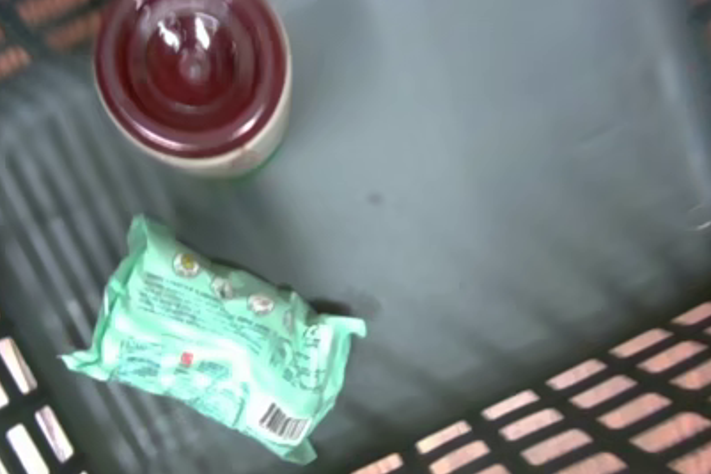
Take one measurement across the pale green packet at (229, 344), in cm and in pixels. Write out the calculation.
True span ~ 11.7 cm
Edge pixels: (104, 292), (338, 390)
Span in pixels = sqrt((338 - 104)**2 + (390 - 292)**2) = 254 px
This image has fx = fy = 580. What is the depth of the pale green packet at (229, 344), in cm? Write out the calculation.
Distance = focal length * true span / span in pixels = 580 * 11.7 / 254 = 26.7 cm
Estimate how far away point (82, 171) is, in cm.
27.2
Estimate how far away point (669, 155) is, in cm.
30.1
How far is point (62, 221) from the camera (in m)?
0.27
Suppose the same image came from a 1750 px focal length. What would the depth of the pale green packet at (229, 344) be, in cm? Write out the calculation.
Distance = focal length * true span / span in pixels = 1750 * 11.7 / 254 = 80.6 cm
